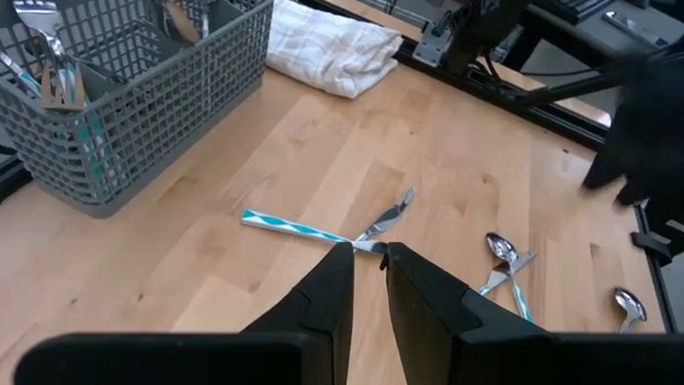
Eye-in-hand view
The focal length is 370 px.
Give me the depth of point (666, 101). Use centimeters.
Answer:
23.0
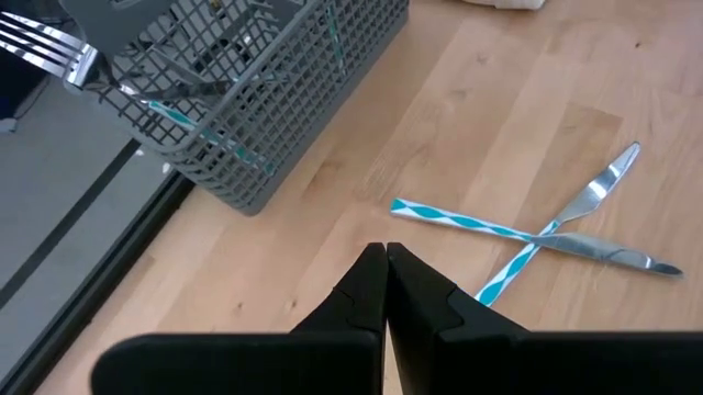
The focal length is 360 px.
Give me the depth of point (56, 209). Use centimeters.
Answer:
146.2
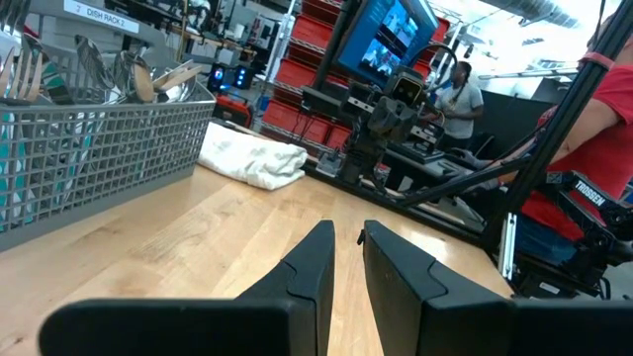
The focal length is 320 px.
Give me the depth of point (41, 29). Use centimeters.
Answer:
30.7
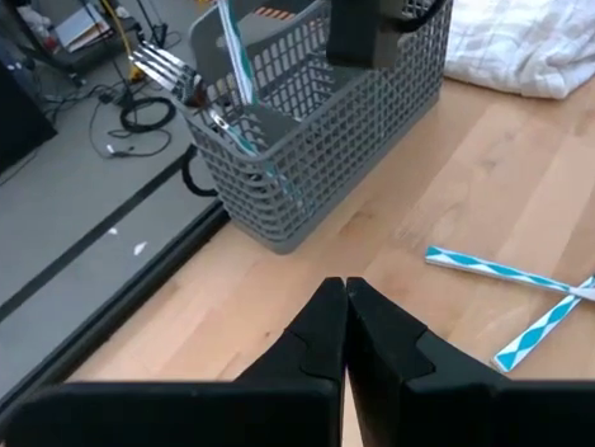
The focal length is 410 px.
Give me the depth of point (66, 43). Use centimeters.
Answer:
238.6
